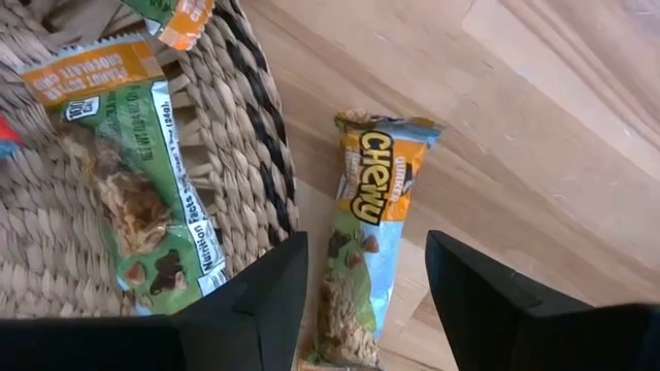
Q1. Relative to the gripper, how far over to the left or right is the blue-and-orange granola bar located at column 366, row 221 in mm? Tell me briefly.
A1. Probably 3 millimetres to the right.

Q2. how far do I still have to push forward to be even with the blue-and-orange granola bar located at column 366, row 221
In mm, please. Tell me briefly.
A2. 25 millimetres from the fingertips.

